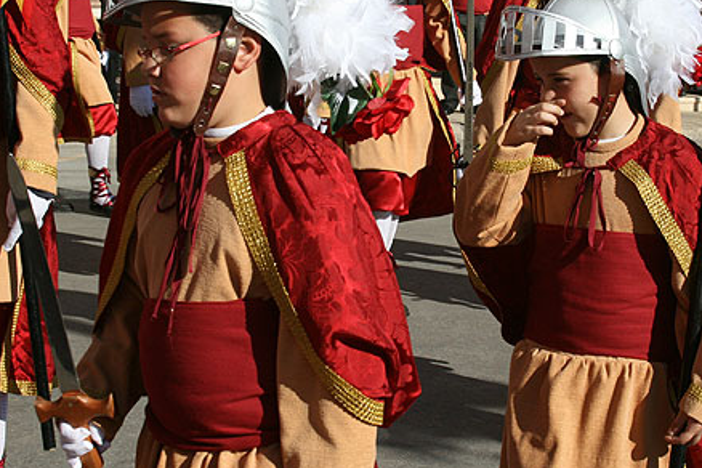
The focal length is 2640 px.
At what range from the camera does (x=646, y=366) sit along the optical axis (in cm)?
647

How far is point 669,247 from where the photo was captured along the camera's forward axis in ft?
20.7

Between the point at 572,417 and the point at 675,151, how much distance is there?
0.70 m

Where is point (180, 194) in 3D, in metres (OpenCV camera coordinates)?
(-0.33, -0.08, 5.08)

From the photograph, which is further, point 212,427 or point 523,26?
point 523,26

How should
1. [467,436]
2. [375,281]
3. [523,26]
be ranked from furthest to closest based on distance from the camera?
[467,436] > [523,26] > [375,281]

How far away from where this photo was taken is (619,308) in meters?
6.45

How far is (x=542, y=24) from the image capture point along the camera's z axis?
6283 mm

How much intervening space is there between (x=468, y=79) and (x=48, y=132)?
487 centimetres

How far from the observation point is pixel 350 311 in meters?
4.76

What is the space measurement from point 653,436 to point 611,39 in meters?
0.97

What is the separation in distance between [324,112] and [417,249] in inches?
344

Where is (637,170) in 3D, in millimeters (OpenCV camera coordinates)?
(696, -154, 6410)

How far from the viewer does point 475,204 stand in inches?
257

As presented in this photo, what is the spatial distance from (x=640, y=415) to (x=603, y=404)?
94mm

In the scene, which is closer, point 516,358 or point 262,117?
point 262,117

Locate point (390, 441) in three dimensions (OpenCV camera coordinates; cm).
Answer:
(14, 76, 970)

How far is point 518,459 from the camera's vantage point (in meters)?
6.58

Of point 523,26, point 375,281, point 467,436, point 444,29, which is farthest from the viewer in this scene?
point 444,29

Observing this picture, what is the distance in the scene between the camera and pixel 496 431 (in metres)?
9.96

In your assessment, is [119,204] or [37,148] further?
[37,148]

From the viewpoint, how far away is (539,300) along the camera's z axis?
668 centimetres

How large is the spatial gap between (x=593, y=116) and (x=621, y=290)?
1.42 ft
